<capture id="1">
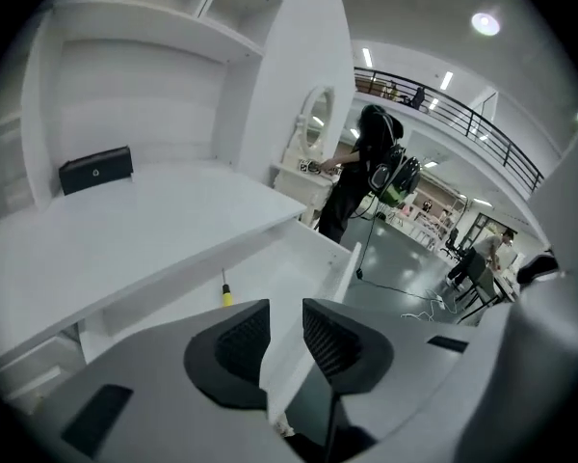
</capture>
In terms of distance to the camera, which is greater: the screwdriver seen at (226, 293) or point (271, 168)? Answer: point (271, 168)
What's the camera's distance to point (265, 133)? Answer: 0.849 m
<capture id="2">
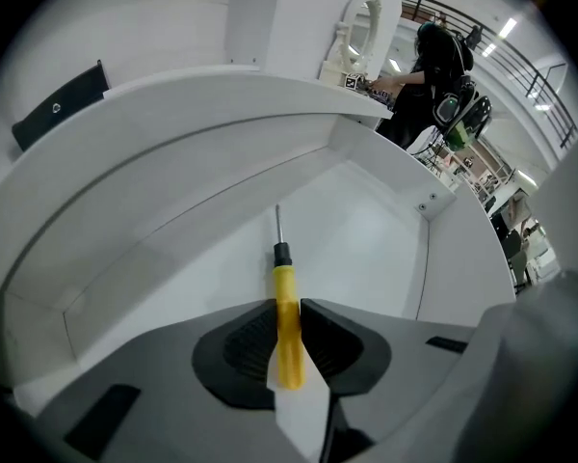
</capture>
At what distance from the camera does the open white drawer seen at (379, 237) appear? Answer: 0.179 m
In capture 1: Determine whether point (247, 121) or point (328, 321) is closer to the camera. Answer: point (328, 321)
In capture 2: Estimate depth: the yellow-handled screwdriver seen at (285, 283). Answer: 0.115 m
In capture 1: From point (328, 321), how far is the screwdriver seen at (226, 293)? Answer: 0.257 m
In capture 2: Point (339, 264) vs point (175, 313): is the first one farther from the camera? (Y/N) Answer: Y
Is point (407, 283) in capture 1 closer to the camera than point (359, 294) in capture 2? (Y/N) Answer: N
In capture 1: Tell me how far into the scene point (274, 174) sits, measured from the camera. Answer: 1.170 m
